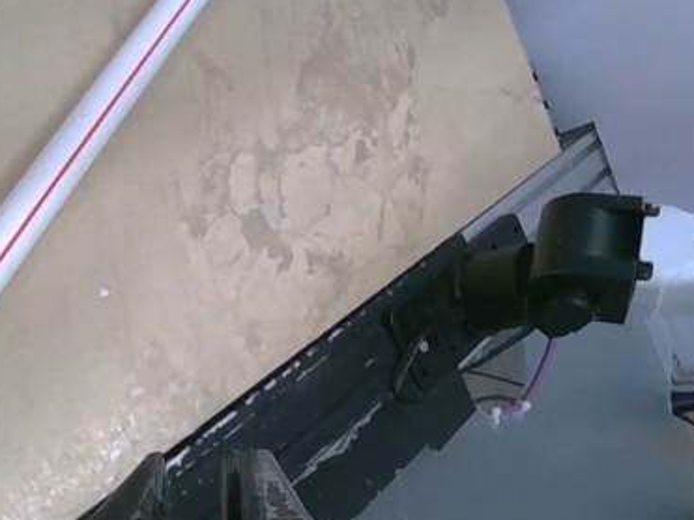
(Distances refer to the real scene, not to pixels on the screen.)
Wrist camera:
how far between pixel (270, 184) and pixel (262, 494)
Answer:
Roughly 43.8cm in a straight line.
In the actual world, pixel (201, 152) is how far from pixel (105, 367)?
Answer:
Around 15.3cm, point to point.
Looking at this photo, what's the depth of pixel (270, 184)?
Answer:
Depth: 54.1cm.
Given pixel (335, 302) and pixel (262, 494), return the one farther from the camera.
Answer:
The more distant is pixel (335, 302).
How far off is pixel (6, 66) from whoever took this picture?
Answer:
Pixel (6, 66) sits about 42.0cm away.
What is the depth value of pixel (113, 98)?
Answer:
44.6cm or so.
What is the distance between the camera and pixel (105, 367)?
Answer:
It's about 42.7cm away.
